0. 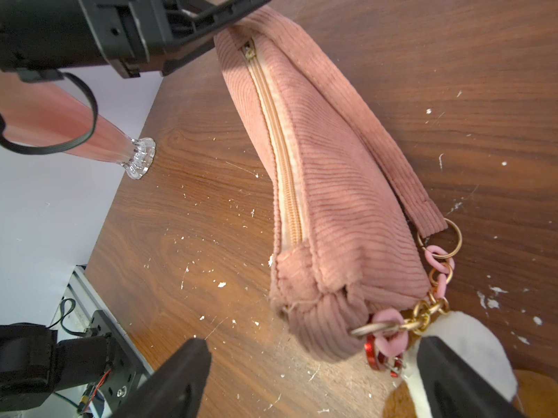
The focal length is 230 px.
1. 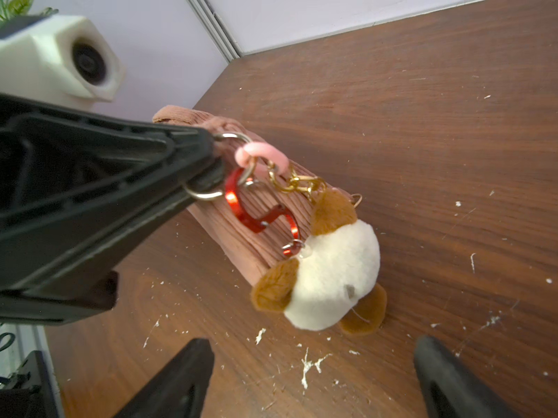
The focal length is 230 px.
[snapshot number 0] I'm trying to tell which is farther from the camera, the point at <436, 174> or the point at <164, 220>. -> The point at <164, 220>.
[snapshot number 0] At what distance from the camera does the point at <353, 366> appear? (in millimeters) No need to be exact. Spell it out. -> One hundred ninety-four millimetres.
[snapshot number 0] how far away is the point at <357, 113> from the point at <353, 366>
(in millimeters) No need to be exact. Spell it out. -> Two hundred four millimetres.
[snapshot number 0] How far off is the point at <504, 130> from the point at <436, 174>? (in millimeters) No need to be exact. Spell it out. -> Fifty-eight millimetres.
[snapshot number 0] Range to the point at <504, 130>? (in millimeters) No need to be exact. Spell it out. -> One hundred seventy-one millimetres.
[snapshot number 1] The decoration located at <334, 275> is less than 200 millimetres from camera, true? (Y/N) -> Y.
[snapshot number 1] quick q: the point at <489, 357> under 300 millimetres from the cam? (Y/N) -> Y.
